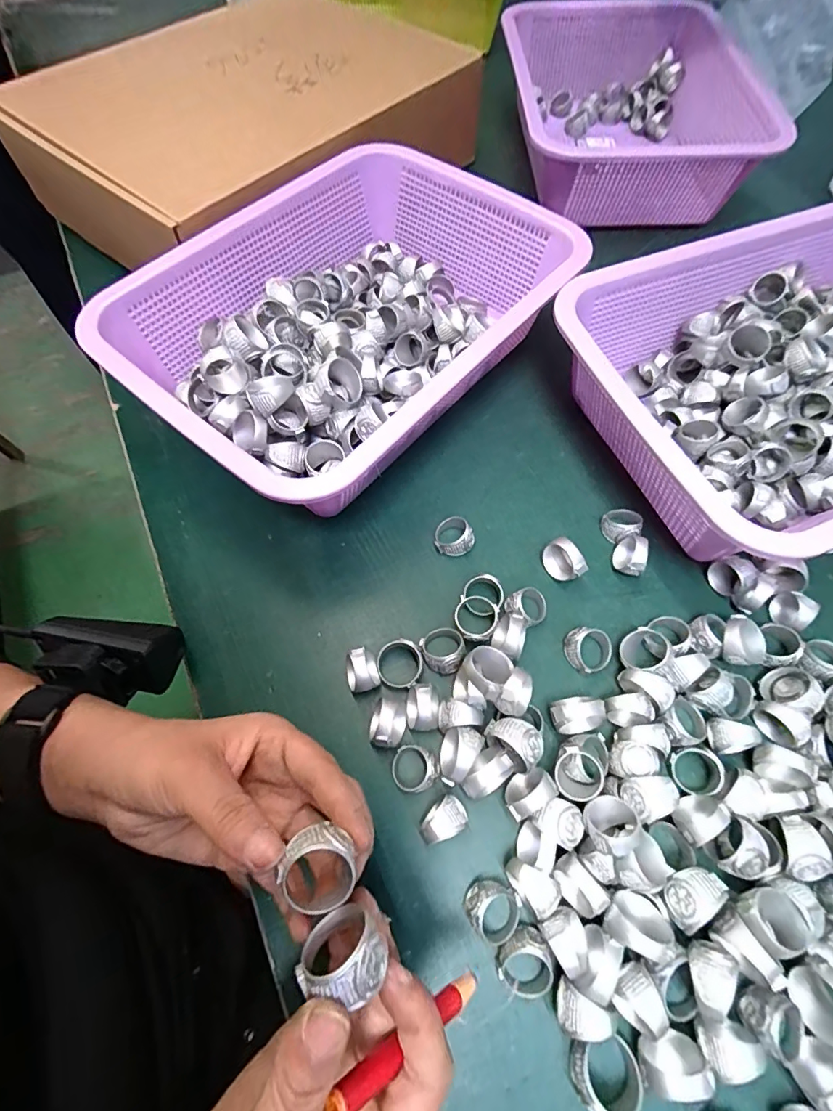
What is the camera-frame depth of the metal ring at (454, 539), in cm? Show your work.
Edge pixels: (454, 516), (454, 558)
Physical size across the view: about 2.8 cm
Size in the image = 558 - 516 = 42 px
Focal length: about 470 px
Distance = focal length * physical size / size in the image = 470 * 2.8 / 42 = 31.3 cm
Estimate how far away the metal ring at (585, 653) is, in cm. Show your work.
Edge pixels: (563, 650), (612, 650)
Physical size across the view: about 2.9 cm
Size in the image = 612 - 563 = 49 px
Distance = focal length * physical size / size in the image = 470 * 2.9 / 49 = 27.8 cm
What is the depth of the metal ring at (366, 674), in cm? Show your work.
Edge pixels: (363, 646), (363, 694)
Physical size across the view: about 2.7 cm
Size in the image = 694 - 646 = 48 px
Distance = focal length * physical size / size in the image = 470 * 2.7 / 48 = 26.4 cm
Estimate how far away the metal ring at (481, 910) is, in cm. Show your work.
Edge pixels: (492, 878), (492, 946)
Physical size across the view: about 3.2 cm
Size in the image = 946 - 878 = 68 px
Distance = focal length * physical size / size in the image = 470 * 3.2 / 68 = 22.1 cm
